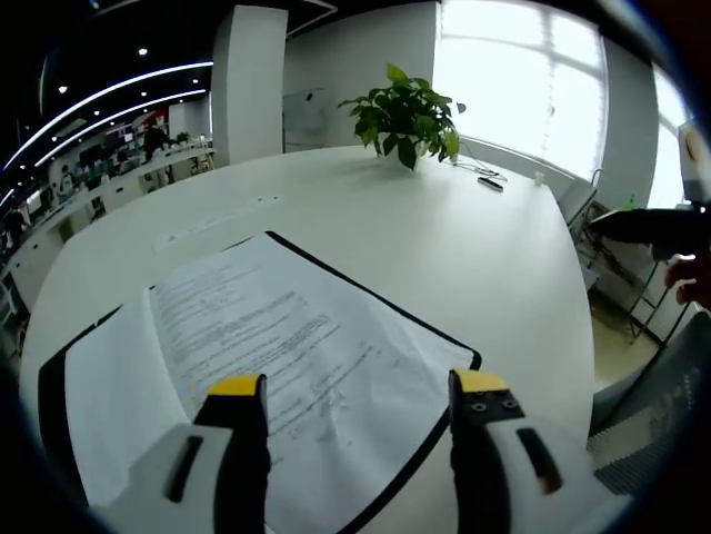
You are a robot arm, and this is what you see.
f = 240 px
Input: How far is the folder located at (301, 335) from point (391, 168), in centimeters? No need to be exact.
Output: Roughly 71 centimeters.
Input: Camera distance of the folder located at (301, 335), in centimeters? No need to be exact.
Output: Roughly 18 centimeters.
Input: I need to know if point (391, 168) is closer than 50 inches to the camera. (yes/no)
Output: Yes.
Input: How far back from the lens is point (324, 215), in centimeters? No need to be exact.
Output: Roughly 39 centimeters.
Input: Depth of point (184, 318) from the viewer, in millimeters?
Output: Roughly 172 millimeters.
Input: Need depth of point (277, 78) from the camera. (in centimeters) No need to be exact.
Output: Roughly 199 centimeters.
